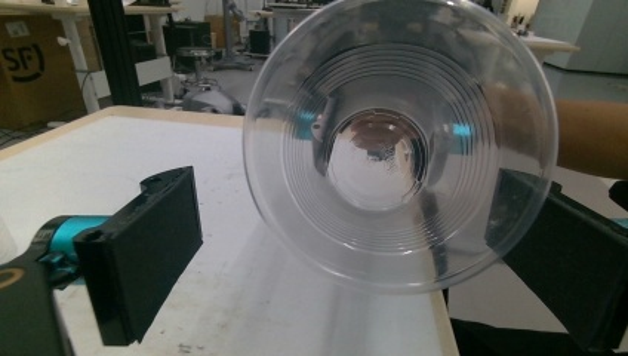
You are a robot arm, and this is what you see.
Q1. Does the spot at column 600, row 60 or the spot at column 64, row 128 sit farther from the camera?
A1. the spot at column 600, row 60

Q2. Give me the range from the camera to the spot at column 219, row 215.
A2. 0.33 m

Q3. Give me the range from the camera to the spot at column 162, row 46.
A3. 2.54 m

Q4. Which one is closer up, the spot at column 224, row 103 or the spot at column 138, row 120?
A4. the spot at column 138, row 120

